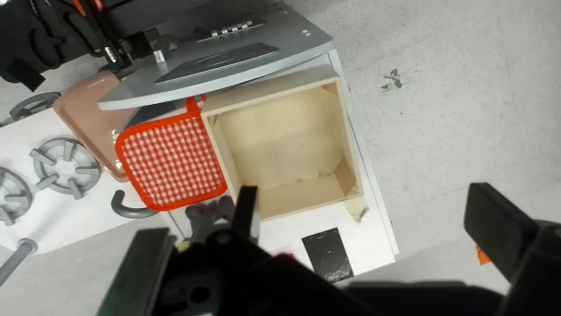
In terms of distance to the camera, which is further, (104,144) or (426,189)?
(426,189)

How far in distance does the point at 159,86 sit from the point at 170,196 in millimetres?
132

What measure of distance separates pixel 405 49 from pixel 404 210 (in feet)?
2.030

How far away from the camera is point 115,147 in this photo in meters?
0.415

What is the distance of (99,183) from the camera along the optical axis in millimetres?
852

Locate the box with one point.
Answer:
(285, 138)

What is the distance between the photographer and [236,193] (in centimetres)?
39.6

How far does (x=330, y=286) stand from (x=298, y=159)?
1.143 feet

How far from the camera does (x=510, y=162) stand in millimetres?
1390

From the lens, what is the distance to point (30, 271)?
1493 millimetres

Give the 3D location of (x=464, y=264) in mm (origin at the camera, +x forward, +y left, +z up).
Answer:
(1591, -782, -452)

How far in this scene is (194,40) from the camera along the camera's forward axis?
702mm

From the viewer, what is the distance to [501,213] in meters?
0.132

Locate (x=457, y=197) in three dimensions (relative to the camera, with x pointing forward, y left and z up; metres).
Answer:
(1.446, -0.680, -0.154)

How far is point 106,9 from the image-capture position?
18.70 inches

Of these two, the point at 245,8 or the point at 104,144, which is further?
the point at 245,8

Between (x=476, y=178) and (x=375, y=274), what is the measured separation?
55.9 cm

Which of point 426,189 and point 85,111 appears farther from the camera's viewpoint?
point 426,189
